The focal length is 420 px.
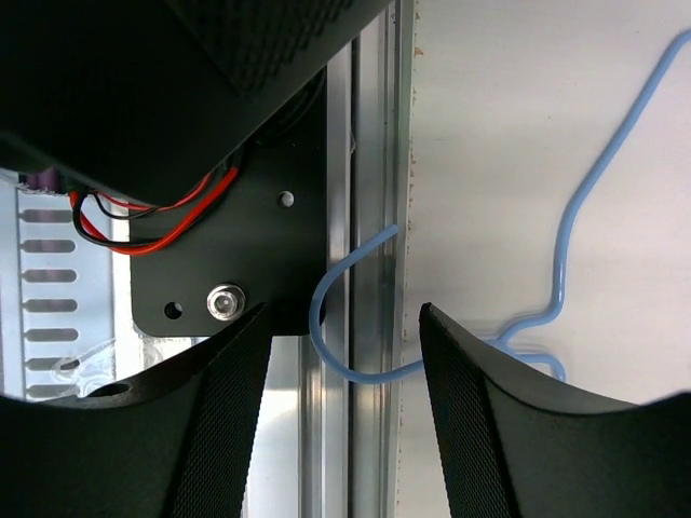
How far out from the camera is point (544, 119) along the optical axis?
0.552 feet

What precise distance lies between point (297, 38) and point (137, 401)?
0.057m

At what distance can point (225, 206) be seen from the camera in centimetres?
15.0

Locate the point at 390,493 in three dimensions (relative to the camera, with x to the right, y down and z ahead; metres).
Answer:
(0.017, 0.096, 0.173)

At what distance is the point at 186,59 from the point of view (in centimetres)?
4.1

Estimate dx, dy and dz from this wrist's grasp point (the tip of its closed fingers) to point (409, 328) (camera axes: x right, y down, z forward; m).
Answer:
(0.025, 0.010, 0.021)

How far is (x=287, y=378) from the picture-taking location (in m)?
0.164

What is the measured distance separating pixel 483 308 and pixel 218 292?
0.103 m

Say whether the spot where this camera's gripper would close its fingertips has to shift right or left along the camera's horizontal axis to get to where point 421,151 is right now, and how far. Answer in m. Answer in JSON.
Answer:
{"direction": "right", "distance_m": 0.029}

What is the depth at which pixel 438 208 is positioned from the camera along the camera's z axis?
16.7 cm

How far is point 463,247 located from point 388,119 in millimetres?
59

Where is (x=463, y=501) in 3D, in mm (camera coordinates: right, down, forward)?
(26, 54, 94)

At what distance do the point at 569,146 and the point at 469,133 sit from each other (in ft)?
0.139

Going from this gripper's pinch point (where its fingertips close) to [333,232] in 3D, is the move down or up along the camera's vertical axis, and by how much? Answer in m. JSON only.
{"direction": "up", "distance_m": 0.028}

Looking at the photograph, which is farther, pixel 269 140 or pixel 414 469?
pixel 414 469

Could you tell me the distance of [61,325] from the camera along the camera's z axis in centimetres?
15.3

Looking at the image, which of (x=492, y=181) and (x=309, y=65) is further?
(x=492, y=181)

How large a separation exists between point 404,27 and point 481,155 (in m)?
0.058

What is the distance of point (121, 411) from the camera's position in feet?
0.175

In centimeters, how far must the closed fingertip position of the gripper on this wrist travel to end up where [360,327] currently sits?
2.4

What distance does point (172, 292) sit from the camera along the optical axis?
15.0 centimetres

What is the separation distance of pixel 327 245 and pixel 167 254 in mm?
57

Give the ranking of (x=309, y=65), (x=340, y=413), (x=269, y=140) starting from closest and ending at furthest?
(x=309, y=65)
(x=269, y=140)
(x=340, y=413)

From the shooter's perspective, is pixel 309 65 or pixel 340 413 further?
pixel 340 413

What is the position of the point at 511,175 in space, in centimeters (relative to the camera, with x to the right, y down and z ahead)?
(6.4, -3.5, 16.9)

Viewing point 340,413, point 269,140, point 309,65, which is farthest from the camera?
point 340,413

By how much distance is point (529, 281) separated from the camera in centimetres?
17.2
